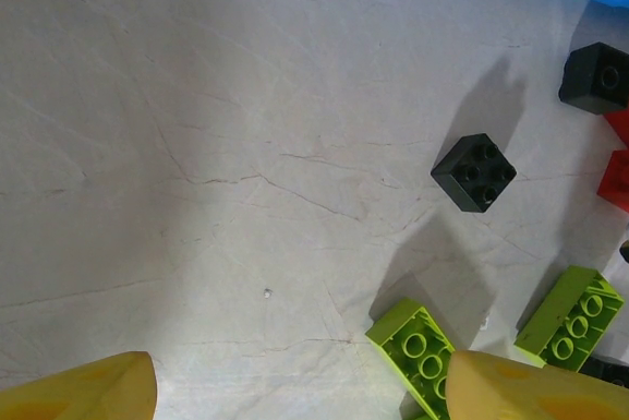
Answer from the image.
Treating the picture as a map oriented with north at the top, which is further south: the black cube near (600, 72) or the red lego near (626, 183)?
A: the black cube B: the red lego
B
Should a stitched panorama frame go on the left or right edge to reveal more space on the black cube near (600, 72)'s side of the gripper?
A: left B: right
B
